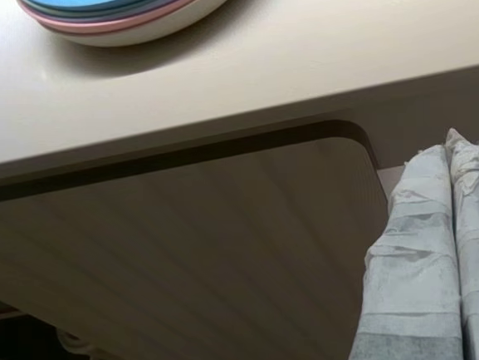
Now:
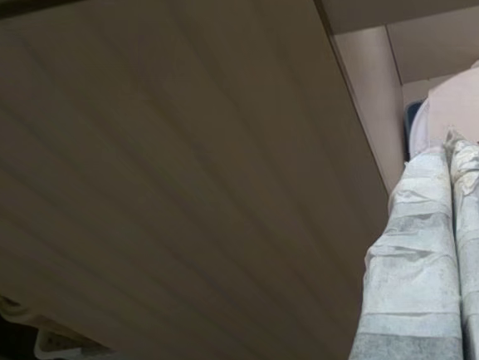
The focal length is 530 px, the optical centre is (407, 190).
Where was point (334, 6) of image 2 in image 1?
[385, 156]
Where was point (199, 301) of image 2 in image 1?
[250, 343]
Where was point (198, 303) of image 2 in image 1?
[249, 344]
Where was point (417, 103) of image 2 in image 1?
hidden
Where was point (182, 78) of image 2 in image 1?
[270, 205]
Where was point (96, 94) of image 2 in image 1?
[205, 215]
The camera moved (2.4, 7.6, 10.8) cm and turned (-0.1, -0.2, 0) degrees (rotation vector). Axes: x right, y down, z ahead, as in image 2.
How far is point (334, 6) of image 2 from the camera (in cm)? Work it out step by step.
Match in image 1: (385, 156)
Lens distortion: small
Corrected for the turn = (385, 156) rotated by (0.1, 0.2, 0) degrees = (387, 155)
Shift in y = 155 - 6 = 149 px
Pixels from centre = 155 - 190 = -35 px
Depth = (focal length · move down - pixels from centre · move ahead) / shift = (530 · 7.6 - (-35) · 10.8) / 149 = (4028 - (-378)) / 149 = 4406 / 149 = 29.6 cm
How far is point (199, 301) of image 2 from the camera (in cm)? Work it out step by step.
Match in image 1: (250, 343)
Lens distortion: small
Corrected for the turn = (250, 343) rotated by (0.1, 0.2, 0) degrees = (252, 342)
Shift in x = 252 - 199 = 53 px
Pixels from centre = 252 - 407 = -155 px
Depth = (focal length · move right - pixels from centre · move ahead) / shift = (530 · 2.4 - (-155) · 10.8) / 53 = (1272 - (-1674)) / 53 = 2946 / 53 = 55.6 cm
